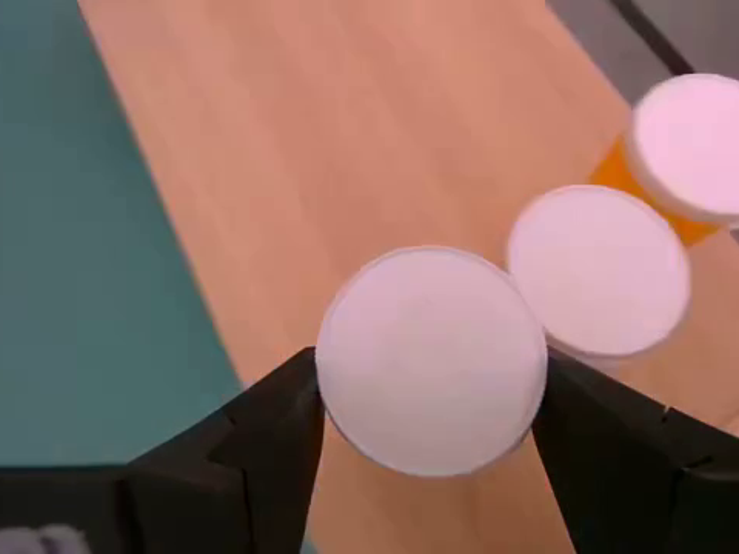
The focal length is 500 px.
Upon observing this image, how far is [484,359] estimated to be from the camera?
0.307 ft

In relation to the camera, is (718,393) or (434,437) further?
(718,393)

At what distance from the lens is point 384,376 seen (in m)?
0.094

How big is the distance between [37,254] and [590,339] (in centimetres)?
36.3

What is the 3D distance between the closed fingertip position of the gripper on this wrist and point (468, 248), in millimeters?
89

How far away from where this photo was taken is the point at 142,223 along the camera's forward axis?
352 millimetres

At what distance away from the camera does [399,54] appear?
0.718ft

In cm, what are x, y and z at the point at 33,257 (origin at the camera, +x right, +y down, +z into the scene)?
(-23.2, -1.3, 34.2)

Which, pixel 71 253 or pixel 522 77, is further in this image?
pixel 71 253

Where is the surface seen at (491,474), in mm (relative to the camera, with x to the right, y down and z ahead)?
(40, 65, 163)

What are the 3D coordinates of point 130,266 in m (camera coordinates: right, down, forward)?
(-0.164, -0.007, 0.341)

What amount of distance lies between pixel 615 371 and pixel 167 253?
289 millimetres

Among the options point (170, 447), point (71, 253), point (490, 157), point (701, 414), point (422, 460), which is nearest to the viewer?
point (170, 447)

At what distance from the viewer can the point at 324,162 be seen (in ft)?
0.659

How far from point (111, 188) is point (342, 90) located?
0.229 m

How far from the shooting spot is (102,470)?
0.036 metres

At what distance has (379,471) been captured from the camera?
0.163 meters

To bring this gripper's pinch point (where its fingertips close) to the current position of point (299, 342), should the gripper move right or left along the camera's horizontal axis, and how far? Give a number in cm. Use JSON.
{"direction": "left", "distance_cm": 3.7}

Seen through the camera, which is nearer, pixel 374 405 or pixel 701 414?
pixel 374 405

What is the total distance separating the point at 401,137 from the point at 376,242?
0.157 ft

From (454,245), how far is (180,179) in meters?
0.111

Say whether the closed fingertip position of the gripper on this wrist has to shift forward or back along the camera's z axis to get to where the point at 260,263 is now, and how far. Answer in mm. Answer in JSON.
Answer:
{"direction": "forward", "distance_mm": 78}

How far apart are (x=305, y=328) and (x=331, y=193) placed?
2.17 inches

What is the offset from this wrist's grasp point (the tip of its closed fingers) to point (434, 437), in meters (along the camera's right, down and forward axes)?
(0.000, 0.010, -0.019)

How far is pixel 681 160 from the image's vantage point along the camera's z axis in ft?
0.427

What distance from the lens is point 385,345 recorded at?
0.095 m

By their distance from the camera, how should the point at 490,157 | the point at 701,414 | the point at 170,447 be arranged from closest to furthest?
the point at 170,447 < the point at 701,414 < the point at 490,157
